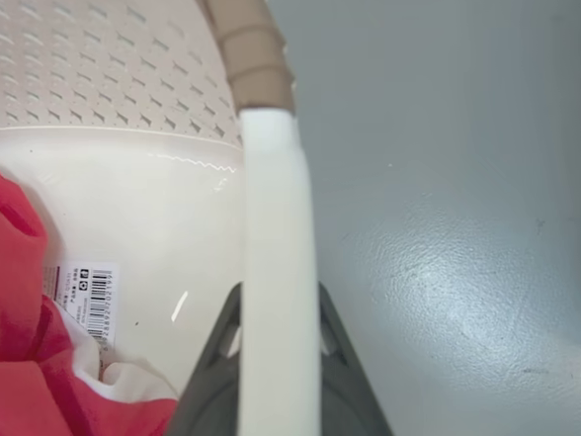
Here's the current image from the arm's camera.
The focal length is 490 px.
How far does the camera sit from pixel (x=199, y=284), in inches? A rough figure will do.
Around 8 in
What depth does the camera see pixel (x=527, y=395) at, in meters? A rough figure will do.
Around 0.33 m
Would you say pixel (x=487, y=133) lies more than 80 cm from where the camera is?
No
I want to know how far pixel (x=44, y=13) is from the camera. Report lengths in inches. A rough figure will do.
Around 6 in
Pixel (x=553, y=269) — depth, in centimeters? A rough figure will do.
Around 34 cm
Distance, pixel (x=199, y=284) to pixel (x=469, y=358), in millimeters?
Around 217 mm
